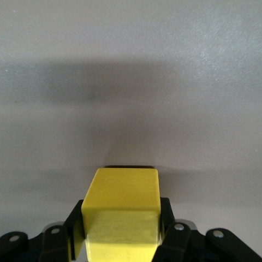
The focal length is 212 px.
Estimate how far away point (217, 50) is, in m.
0.152
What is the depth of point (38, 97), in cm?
17.2
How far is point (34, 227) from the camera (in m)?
0.209
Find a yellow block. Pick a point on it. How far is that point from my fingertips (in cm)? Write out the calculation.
Where the fingertips would meet: at (123, 208), depth: about 16.4 cm
Yellow block: at (120, 213), depth: about 13.3 cm
Forward = object depth - fingertip depth = 13.3 - 16.4 = -3.1 cm
Right of the fingertips: about 0.0 cm
Down from the fingertips: about -0.8 cm
Distance = sqrt(forward^2 + right^2 + down^2) = sqrt((-3.1)^2 + 0.0^2 + (-0.8)^2) = 3.2 cm
